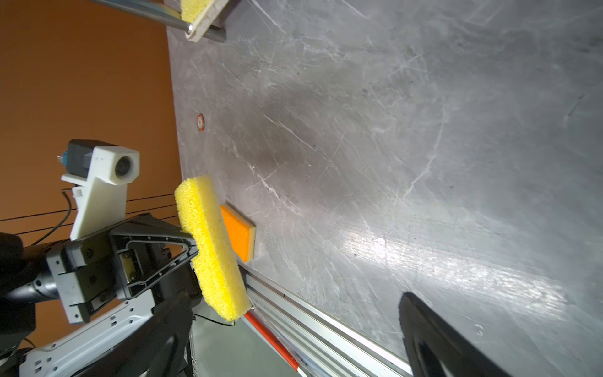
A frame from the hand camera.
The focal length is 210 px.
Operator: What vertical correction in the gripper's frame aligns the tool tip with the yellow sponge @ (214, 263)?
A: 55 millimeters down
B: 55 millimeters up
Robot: A: 55 millimeters down
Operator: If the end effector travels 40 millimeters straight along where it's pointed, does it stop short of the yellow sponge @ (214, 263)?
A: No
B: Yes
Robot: B: Yes
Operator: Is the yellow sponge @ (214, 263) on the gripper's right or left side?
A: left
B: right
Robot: A: left
